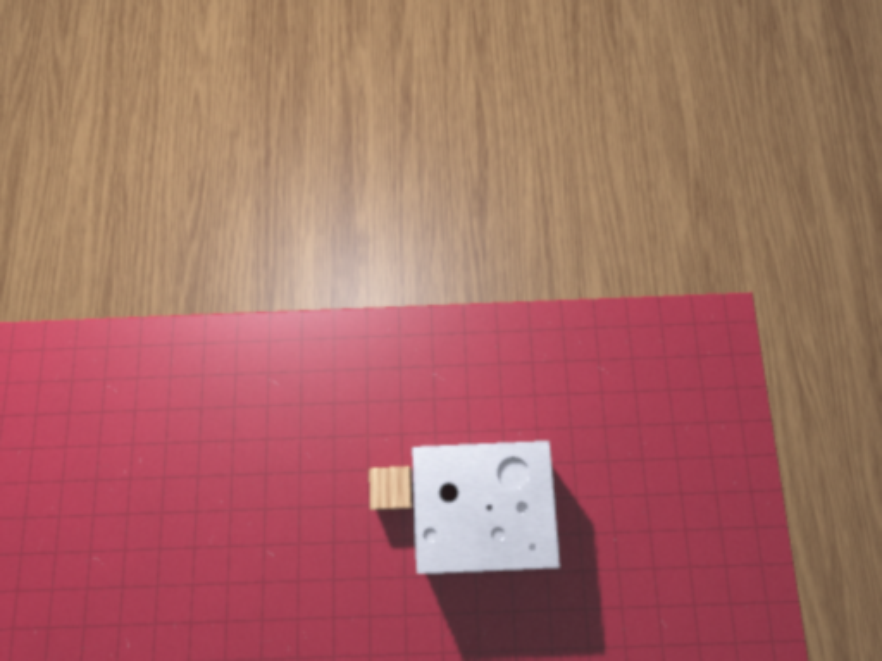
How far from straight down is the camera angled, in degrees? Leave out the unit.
14
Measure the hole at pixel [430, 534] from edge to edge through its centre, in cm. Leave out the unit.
1.2
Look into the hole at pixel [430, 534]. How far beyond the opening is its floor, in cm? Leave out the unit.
0.5
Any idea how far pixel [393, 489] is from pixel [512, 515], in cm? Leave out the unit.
11.6
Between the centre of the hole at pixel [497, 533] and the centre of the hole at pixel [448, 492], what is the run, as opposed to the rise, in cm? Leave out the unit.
5.5
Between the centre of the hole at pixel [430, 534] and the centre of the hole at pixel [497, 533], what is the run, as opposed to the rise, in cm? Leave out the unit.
5.9
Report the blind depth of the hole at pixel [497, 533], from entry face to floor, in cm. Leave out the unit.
0.4
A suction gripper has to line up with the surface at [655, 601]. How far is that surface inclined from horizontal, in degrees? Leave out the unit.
0
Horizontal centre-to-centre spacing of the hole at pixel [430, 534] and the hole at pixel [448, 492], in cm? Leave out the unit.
3.9
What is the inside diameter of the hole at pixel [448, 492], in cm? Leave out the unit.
1.8
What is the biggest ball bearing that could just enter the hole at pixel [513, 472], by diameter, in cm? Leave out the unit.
2.9
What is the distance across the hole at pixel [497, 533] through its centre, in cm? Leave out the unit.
1.2
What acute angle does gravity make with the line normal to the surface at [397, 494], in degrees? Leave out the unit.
0
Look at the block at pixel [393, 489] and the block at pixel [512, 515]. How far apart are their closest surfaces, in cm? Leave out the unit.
0.6
